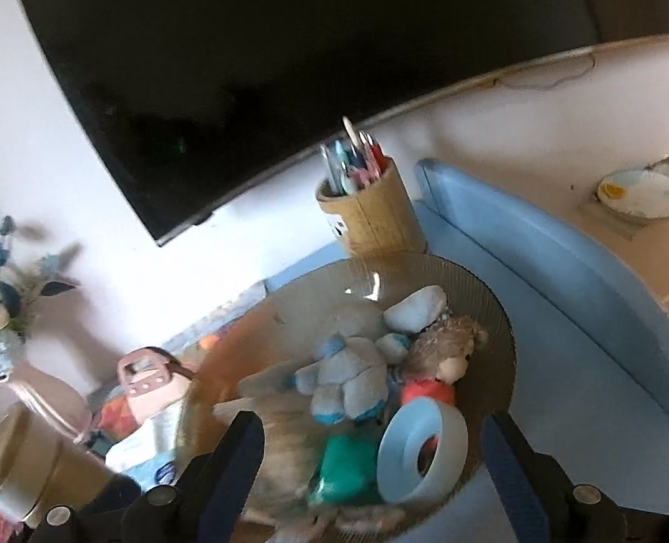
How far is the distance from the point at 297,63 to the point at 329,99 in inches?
2.20

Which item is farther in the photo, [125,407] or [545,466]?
[125,407]

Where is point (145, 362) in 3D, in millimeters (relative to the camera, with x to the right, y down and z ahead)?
(-201, 90, 365)

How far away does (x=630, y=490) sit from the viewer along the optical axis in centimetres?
16.2

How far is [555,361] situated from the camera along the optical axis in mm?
271

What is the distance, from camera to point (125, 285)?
545mm

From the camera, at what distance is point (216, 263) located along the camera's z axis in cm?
56.8

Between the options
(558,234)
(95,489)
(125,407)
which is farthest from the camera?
(125,407)

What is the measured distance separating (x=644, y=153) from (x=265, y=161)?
2.722 ft

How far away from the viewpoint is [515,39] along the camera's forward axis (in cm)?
40.1

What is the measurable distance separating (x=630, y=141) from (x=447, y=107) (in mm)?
476

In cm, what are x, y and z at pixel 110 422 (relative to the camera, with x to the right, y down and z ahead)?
(-34.6, 21.5, 48.0)

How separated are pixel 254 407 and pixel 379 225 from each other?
0.225 metres

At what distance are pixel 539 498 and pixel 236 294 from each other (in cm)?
57.2

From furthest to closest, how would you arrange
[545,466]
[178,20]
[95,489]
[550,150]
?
[550,150], [178,20], [95,489], [545,466]

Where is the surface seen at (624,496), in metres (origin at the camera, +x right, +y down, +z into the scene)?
(0.184, 0.139, 0.161)

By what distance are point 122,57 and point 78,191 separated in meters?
0.226

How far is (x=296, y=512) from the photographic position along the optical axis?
217 millimetres

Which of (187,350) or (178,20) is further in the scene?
(187,350)

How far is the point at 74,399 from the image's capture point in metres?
0.500

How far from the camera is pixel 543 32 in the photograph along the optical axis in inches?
15.73

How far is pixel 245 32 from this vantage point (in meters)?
0.347

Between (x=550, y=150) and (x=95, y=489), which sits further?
(x=550, y=150)
